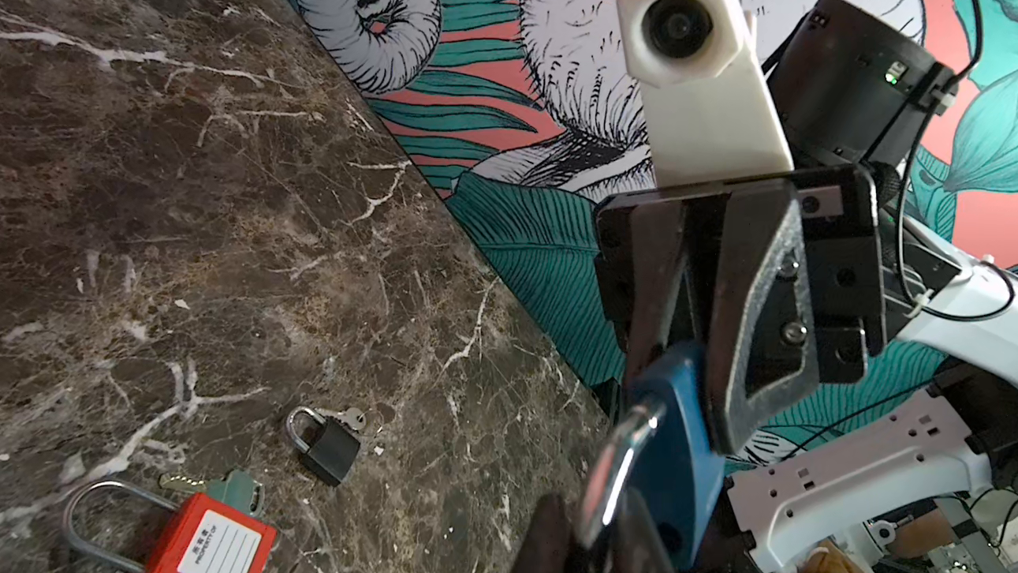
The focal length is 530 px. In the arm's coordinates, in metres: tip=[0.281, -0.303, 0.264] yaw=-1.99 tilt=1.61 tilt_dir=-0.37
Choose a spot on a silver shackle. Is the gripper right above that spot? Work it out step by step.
Silver shackle: pixel (613, 470)
Spot straight below the gripper: below the picture
Gap right in the picture ≈ -0.005 m
Gap up in the picture ≈ -0.001 m
Picture right, in the arm's axes = (cos(yaw), sin(yaw)) = (cos(-1.99), sin(-1.99)) = (-0.407, -0.913)
Picture up, in the arm's axes = (-sin(yaw), cos(yaw)) = (0.913, -0.407)
Move = gap right × picture right + gap up × picture up = -0.005 × (-0.407, -0.913) + (-0.001) × (0.913, -0.407) = (0.001, 0.005) m
Target = tip + move = (0.281, -0.303) + (0.001, 0.005) = (0.282, -0.298) m
Length of the move = √(0.001² + 0.005²) = 0.005 m
Lined up (within 0.02 m)? 0.005 < 0.02, so yes
